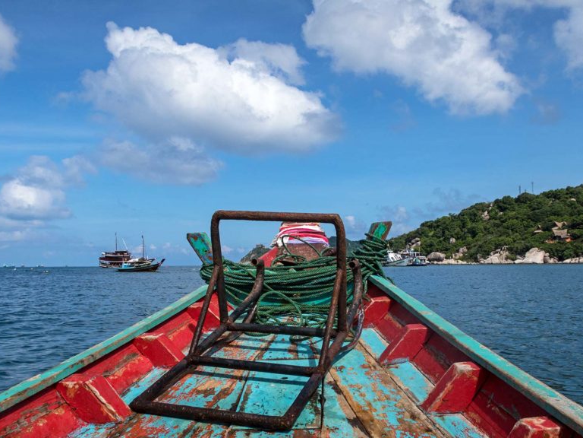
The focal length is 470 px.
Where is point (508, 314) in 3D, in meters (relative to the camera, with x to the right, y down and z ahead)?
(8.53, 3.76, 18.28)

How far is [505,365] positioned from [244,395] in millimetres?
1468

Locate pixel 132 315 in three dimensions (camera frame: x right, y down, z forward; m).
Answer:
(-6.41, 3.93, 19.36)

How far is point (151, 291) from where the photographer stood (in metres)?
37.0

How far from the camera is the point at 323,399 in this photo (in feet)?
7.92

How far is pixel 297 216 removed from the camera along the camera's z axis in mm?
2786

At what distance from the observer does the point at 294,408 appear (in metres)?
2.20

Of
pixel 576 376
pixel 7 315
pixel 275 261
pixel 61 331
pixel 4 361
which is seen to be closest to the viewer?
pixel 275 261

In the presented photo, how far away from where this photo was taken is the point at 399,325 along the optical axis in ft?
13.7

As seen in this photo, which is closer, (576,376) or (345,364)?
(345,364)

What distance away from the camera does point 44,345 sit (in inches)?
506

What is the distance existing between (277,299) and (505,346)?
9.44 meters

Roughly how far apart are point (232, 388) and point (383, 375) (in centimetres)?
102

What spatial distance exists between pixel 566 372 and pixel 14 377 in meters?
11.0

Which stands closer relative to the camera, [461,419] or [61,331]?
[461,419]

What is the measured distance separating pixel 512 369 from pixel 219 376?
5.89ft

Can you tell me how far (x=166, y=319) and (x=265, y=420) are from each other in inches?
89.3

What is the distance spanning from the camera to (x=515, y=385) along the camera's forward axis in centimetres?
221

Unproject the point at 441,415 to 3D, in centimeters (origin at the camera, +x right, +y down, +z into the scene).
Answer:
(82, 107, 254)

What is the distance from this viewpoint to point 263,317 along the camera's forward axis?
4414 millimetres

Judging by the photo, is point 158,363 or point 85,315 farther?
point 85,315

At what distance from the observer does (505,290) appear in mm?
30615

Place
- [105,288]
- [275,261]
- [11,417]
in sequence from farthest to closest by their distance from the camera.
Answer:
[105,288], [275,261], [11,417]
